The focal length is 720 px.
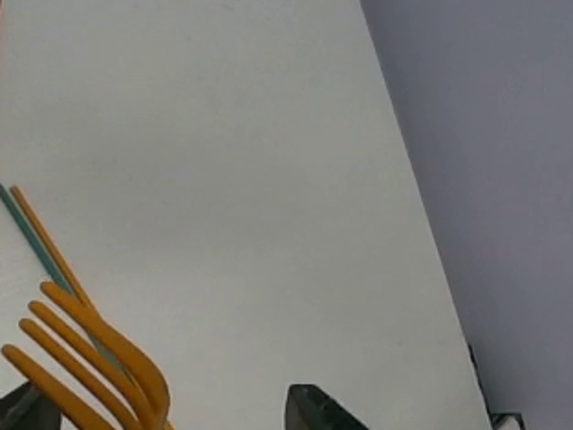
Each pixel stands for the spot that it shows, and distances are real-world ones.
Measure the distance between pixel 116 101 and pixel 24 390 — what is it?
1.208 feet

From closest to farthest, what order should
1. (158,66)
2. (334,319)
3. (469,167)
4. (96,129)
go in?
1. (96,129)
2. (158,66)
3. (334,319)
4. (469,167)

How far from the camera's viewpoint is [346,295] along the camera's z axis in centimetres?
60.8

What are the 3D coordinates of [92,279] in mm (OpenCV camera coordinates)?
(-120, 39, 433)

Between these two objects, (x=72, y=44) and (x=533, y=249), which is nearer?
(x=72, y=44)

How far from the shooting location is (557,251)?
0.701 m

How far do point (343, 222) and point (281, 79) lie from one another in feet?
0.422

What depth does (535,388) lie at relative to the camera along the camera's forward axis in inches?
29.37

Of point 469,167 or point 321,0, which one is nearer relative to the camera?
point 321,0

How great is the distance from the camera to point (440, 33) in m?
0.718

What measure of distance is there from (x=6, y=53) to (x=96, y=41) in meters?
0.067

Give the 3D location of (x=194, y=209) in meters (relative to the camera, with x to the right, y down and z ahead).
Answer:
(-0.065, -0.004, 0.505)

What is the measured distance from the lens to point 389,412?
2.033 ft

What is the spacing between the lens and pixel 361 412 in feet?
1.945

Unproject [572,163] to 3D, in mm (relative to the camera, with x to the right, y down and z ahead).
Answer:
(249, -42, 675)

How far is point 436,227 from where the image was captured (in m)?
0.769

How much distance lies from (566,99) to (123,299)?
1.416ft

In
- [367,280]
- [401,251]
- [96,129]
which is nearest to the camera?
[96,129]

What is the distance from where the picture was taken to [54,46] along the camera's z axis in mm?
448

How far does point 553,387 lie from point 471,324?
10.0 centimetres

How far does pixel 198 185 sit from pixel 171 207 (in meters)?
0.032

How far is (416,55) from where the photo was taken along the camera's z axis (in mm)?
736

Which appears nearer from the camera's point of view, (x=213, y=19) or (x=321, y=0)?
(x=213, y=19)
